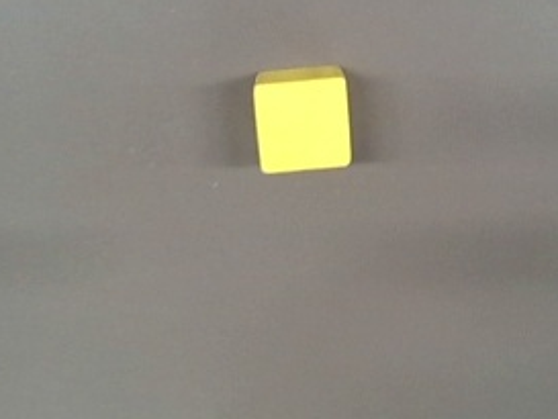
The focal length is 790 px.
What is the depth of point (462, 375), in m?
0.526
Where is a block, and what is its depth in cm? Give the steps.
Location: (305, 121)
Edges: (298, 69), (306, 171)
Size in pixels = √((306 − 298)² + (171 − 69)²) = 102 px
Real size ≈ 5.6 cm
Depth = focal length × real size ÷ size in pixels = 790 × 5.6 ÷ 102 = 43.4 cm
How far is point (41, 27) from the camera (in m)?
0.456
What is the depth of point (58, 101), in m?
0.468
